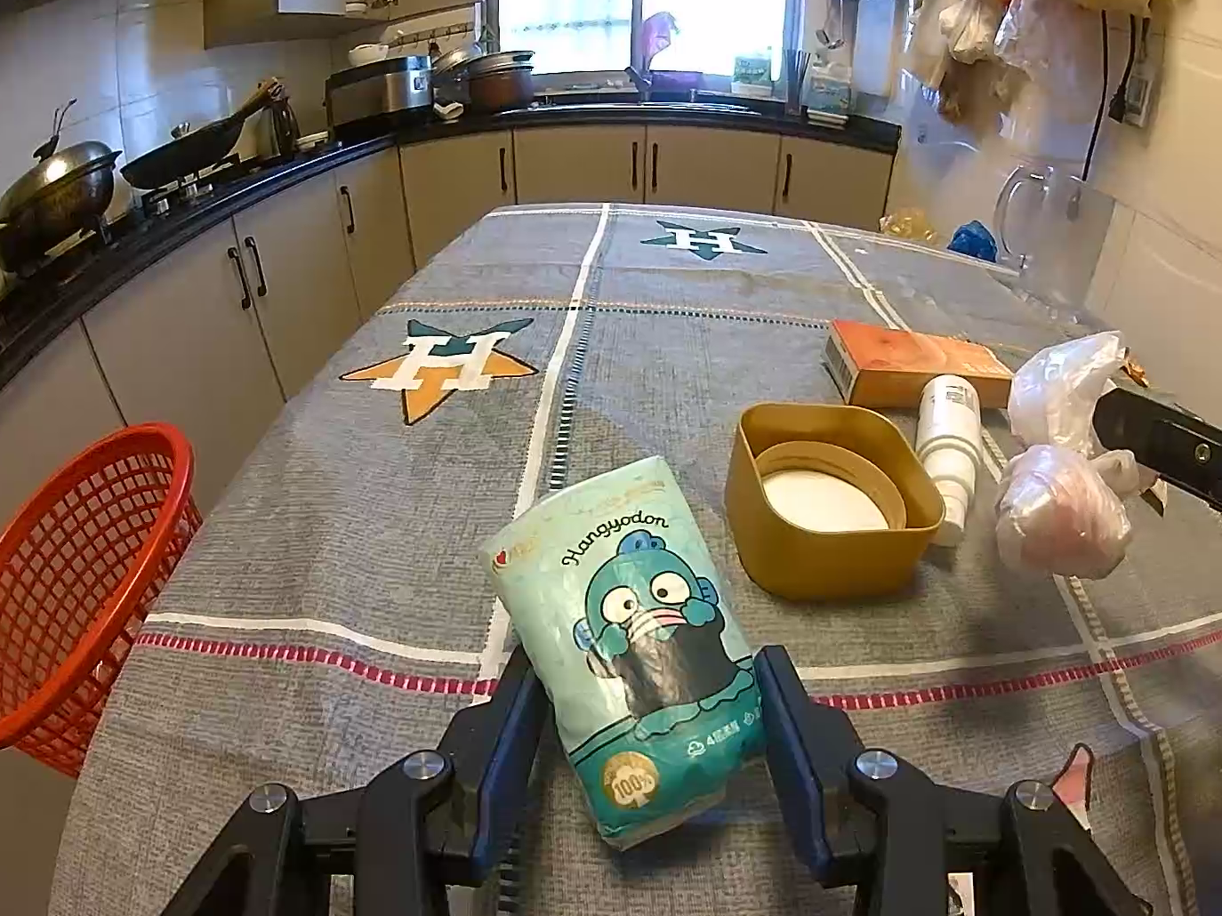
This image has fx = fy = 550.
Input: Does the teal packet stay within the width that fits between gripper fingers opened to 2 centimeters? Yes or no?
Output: No.
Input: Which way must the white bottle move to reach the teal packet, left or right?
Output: Left.
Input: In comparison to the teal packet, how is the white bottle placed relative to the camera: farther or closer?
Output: Farther.
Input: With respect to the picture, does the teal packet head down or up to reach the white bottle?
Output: Up.
